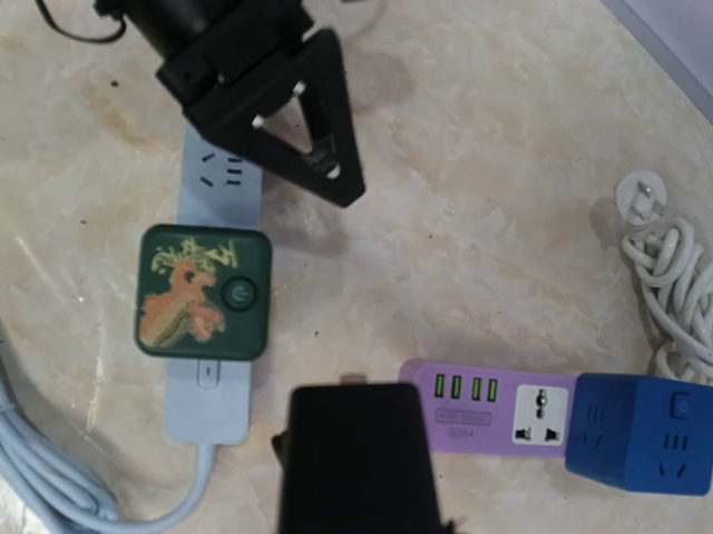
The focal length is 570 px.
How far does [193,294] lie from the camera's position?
0.230m

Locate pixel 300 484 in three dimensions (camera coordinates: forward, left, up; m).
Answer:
(0.088, 0.008, -0.035)

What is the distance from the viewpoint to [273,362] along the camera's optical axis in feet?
1.043

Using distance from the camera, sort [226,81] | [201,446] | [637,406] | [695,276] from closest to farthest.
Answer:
[226,81], [637,406], [201,446], [695,276]

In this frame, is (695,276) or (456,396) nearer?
(456,396)

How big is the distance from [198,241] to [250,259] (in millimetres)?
23

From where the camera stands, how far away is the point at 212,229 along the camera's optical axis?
0.779ft

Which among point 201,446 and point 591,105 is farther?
point 591,105

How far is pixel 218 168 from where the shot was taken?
298mm

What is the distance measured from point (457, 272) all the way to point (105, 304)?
0.682ft

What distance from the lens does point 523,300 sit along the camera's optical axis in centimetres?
35.1

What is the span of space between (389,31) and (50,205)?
0.237 m

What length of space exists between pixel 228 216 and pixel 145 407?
4.60 inches

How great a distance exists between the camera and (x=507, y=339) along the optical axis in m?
0.345

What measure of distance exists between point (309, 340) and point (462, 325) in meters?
0.094

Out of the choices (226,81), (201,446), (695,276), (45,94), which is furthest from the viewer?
(695,276)

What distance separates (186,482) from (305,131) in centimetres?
21.6

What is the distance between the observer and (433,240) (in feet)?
1.130

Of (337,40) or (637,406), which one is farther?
(637,406)

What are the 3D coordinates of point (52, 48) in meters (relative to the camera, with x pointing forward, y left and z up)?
(0.315, 0.185, 0.136)

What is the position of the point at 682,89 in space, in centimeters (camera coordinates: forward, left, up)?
(39.9, -26.1, 14.0)

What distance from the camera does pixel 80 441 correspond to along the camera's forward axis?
0.292 m

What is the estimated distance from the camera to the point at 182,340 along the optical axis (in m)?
0.228
